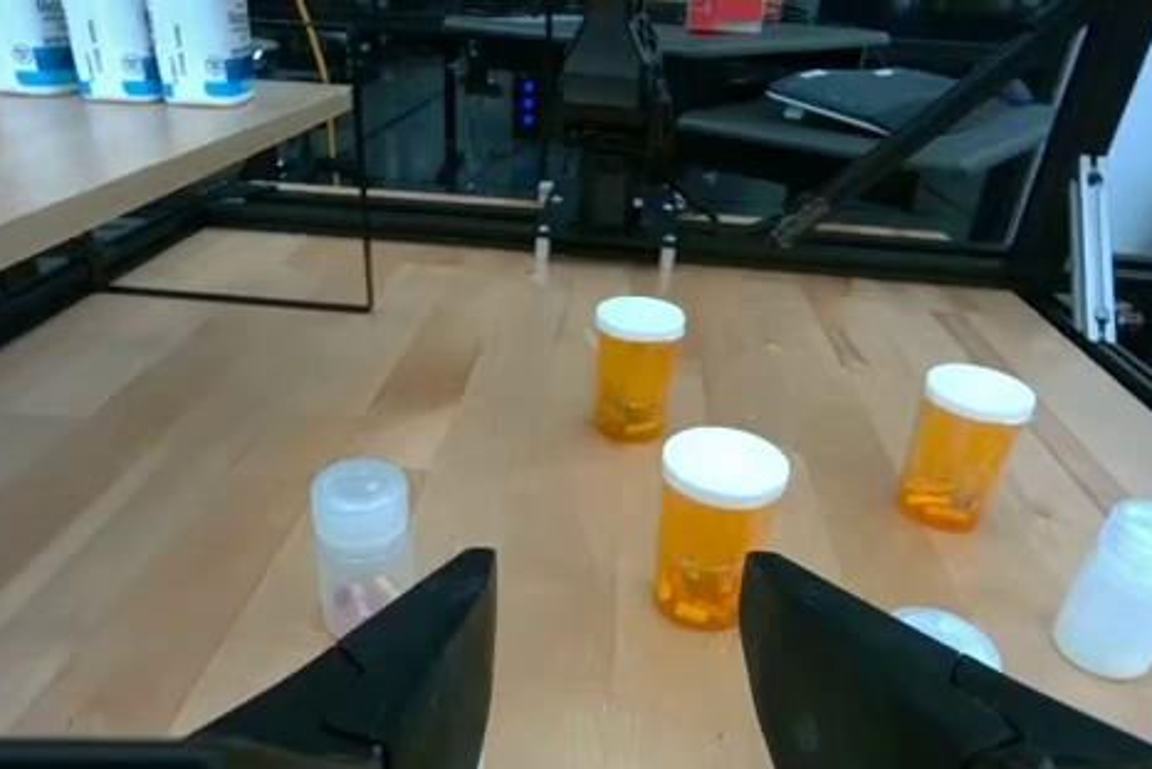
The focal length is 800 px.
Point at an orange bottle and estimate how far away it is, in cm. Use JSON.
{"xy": [980, 404], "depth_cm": 34.3}
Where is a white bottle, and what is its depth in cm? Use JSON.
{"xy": [40, 48], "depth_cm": 40.2}
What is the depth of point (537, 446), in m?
0.423
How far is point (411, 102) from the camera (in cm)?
339.2
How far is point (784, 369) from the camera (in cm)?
52.6
